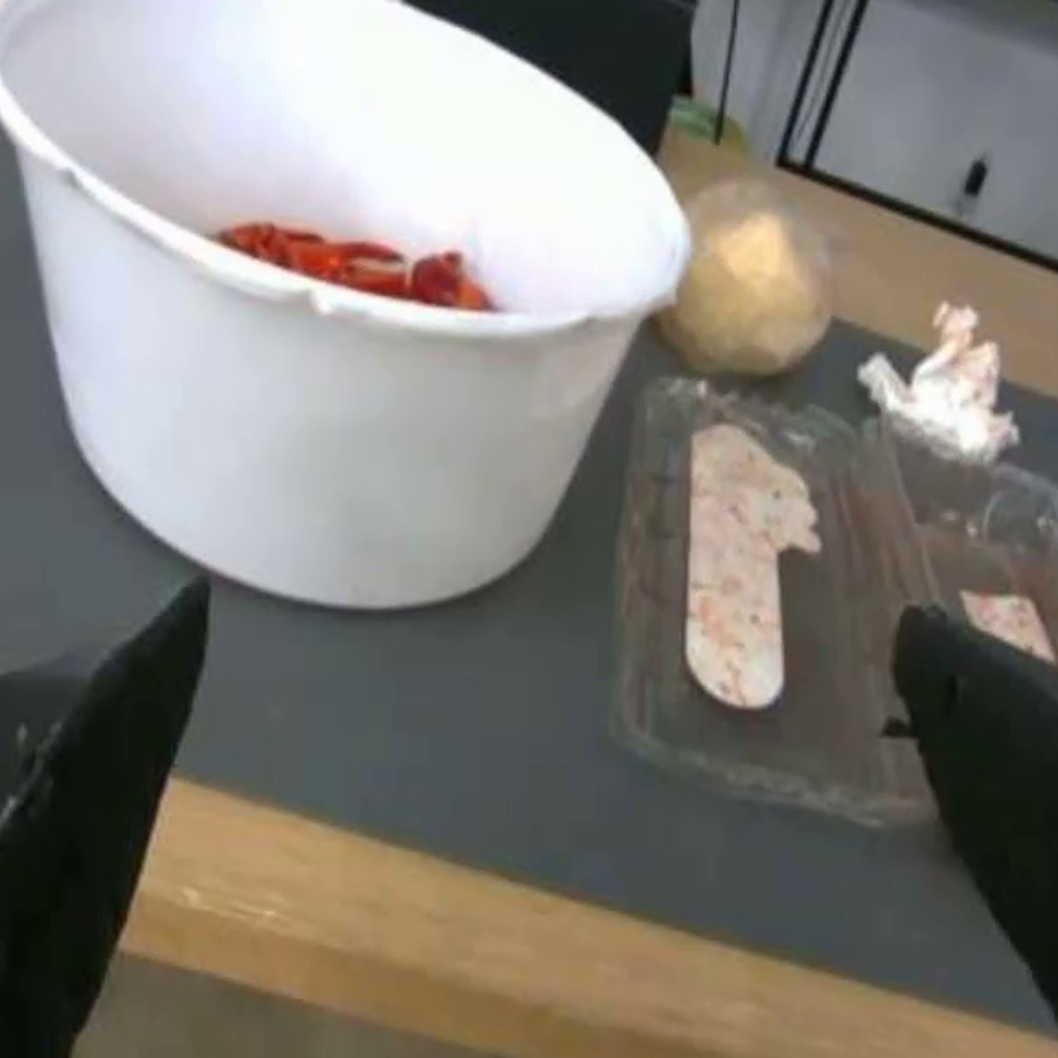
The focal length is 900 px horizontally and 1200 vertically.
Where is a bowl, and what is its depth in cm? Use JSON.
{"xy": [315, 363], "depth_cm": 22.8}
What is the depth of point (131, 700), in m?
0.10
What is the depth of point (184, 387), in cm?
24.1
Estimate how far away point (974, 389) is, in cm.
47.5
